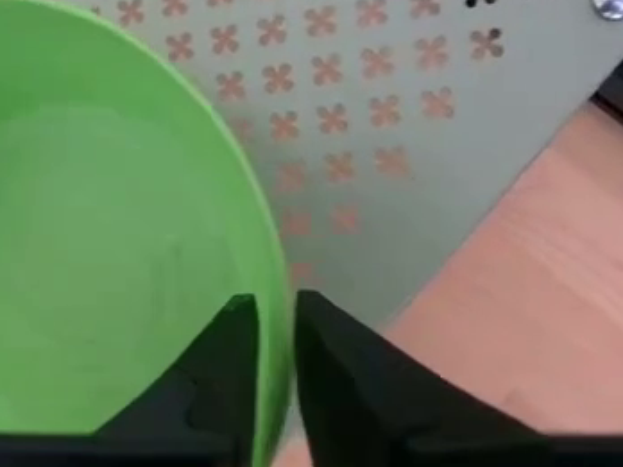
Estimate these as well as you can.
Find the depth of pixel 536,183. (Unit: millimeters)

259mm

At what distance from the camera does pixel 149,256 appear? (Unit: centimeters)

13.3cm

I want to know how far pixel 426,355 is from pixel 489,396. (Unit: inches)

1.2in

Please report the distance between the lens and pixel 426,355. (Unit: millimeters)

267mm

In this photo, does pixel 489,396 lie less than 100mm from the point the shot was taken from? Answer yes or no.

no

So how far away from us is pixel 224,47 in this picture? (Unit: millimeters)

135mm

